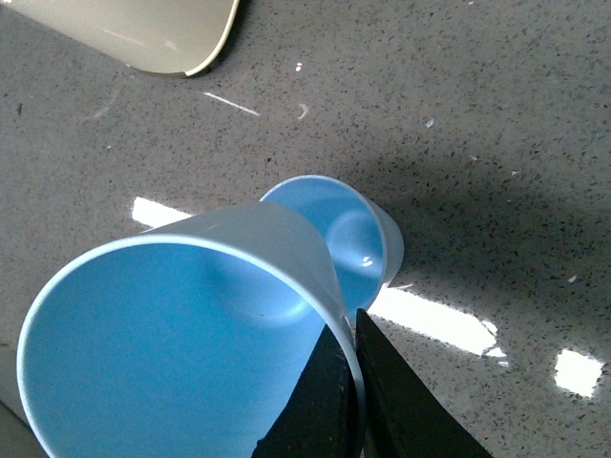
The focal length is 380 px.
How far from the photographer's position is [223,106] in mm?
314

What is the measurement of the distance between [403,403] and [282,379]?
0.282 ft

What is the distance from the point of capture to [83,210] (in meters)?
0.400

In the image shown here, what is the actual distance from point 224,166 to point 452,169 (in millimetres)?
177

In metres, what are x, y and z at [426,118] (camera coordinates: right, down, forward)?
(0.076, -0.073, 0.241)

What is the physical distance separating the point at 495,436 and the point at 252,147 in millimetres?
256

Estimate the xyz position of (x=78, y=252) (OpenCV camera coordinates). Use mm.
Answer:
(-244, 20, 405)

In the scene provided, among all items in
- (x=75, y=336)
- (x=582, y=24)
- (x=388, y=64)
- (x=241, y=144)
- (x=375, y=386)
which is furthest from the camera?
(x=241, y=144)

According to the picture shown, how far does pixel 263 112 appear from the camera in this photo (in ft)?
0.975

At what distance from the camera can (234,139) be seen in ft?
1.015

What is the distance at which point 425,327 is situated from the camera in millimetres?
242

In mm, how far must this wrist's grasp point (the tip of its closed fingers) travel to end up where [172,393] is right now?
62

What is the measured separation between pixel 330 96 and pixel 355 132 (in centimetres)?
3.3

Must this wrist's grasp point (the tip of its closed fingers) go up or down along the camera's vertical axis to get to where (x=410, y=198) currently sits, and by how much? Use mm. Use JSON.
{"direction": "up", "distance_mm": 45}

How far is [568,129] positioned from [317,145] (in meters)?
0.153

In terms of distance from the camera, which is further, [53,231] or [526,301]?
[53,231]

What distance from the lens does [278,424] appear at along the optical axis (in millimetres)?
62

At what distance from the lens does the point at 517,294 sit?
0.218 meters

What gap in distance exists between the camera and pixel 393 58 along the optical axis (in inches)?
9.87

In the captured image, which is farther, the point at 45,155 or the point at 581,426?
the point at 45,155

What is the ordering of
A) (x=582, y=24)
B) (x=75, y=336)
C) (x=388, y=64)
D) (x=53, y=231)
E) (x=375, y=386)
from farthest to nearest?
(x=53, y=231) → (x=388, y=64) → (x=582, y=24) → (x=75, y=336) → (x=375, y=386)

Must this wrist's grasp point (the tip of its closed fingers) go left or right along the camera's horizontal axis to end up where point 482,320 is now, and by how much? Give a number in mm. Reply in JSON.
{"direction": "right", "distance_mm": 98}

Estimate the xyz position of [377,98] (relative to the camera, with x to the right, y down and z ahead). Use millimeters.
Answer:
(48, -91, 256)

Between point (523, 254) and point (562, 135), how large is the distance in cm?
6.8

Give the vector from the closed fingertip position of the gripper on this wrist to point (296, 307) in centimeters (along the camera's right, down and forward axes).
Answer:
(-1.2, 1.1, 6.9)

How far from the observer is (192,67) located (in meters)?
0.305
